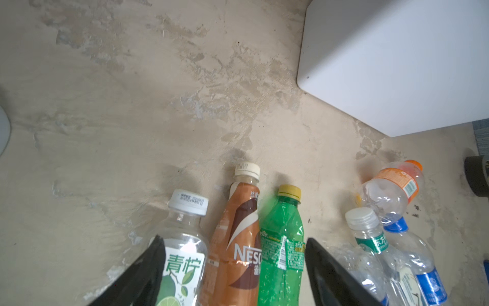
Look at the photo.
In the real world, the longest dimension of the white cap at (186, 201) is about 38 millimeters.
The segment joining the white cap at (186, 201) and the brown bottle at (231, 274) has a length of 76 millimeters.
